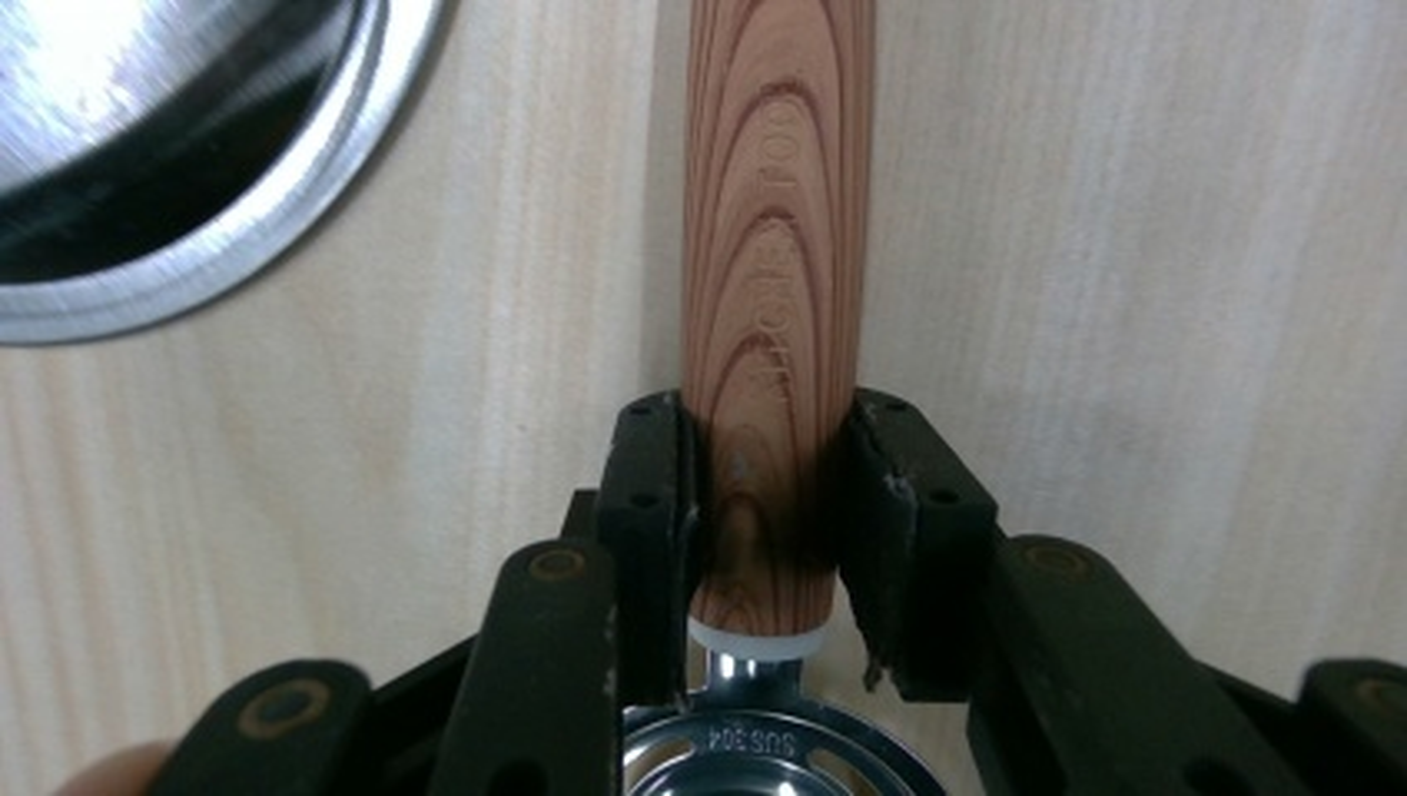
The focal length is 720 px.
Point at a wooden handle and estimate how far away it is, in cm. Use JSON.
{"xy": [784, 51], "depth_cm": 7.7}
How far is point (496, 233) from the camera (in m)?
0.108
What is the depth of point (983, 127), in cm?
10.3
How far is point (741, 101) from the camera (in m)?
0.079
